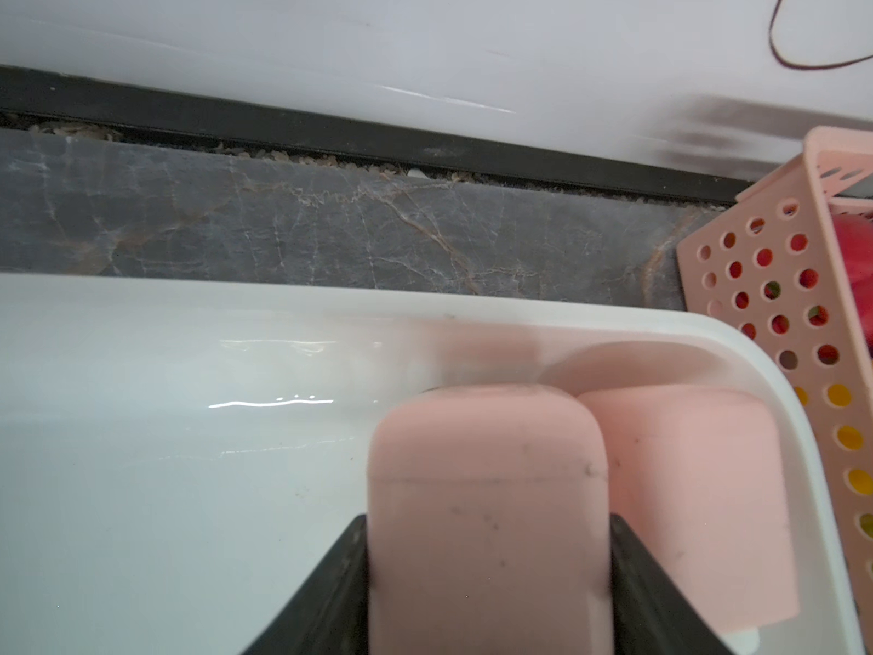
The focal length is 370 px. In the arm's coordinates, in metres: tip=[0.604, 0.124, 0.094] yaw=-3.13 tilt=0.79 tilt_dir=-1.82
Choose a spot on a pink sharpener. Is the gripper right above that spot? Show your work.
Pink sharpener: at (484, 480)
Where the gripper would land: (489, 533)
Offset right in the image: about -0.008 m
Offset up in the image: about 0.014 m
Image right, in the arm's axes = (cos(yaw), sin(yaw)) = (cos(-3.13), sin(-3.13)) = (-1.000, -0.012)
Image up, in the arm's axes = (-sin(yaw), cos(yaw)) = (0.012, -1.000)
Move = offset right * image right + offset up * image up = -0.008 * (-1.000, -0.012) + 0.014 * (0.012, -1.000) = (0.008, -0.014) m
New position = tip + move = (0.604, 0.124) + (0.008, -0.014) = (0.612, 0.110) m
Distance to move = sqrt(0.008^2 + (-0.014)^2) = 0.016 m
Lined up (within 0.02 m)? 0.016 < 0.02, so yes
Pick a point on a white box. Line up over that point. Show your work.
White box: at (143, 453)
Where the gripper would land: (489, 533)
Offset right in the image: about -0.113 m
Offset up in the image: about 0.017 m
Image right, in the arm's axes = (cos(yaw), sin(yaw)) = (cos(-3.13), sin(-3.13)) = (-1.000, -0.012)
Image up, in the arm's axes = (-sin(yaw), cos(yaw)) = (0.012, -1.000)
Move = offset right * image right + offset up * image up = -0.113 * (-1.000, -0.012) + 0.017 * (0.012, -1.000) = (0.113, -0.016) m
New position = tip + move = (0.604, 0.124) + (0.113, -0.016) = (0.717, 0.108) m
Distance to move = sqrt(0.113^2 + (-0.016)^2) = 0.114 m
Lined up before moving (within 0.02 m)? 0.114 >= 0.02, so no
